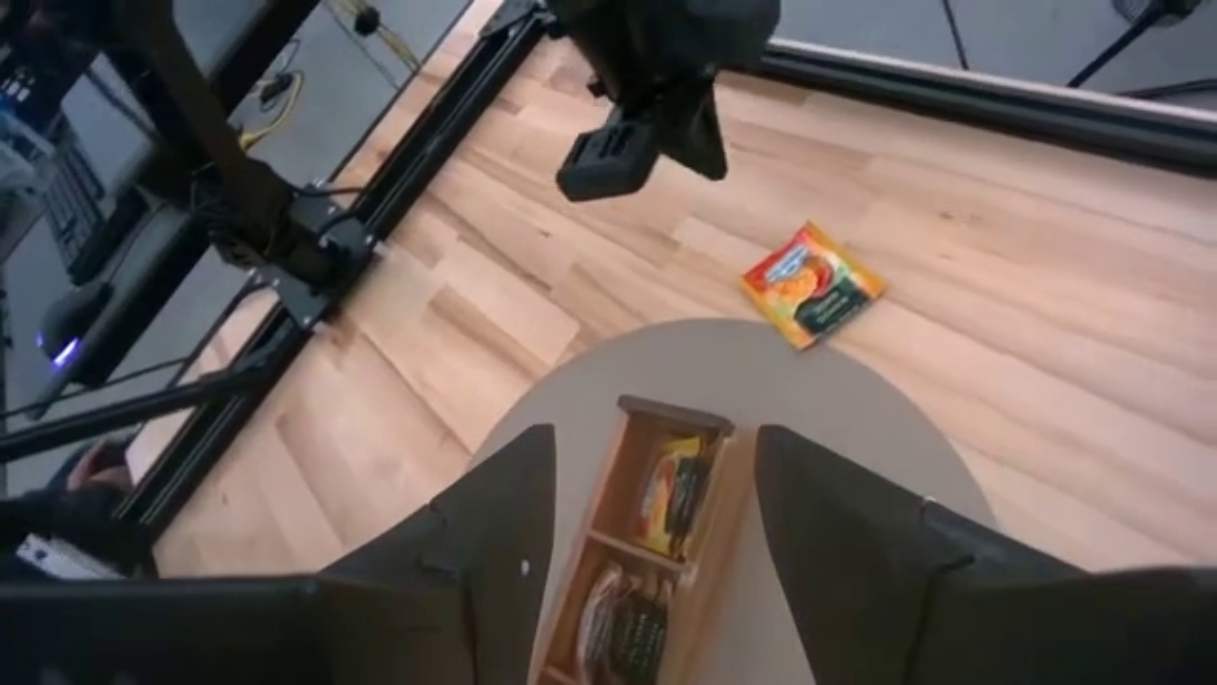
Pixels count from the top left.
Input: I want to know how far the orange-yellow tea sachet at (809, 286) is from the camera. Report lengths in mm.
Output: Roughly 403 mm.
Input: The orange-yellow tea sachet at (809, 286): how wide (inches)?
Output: 2.5 in
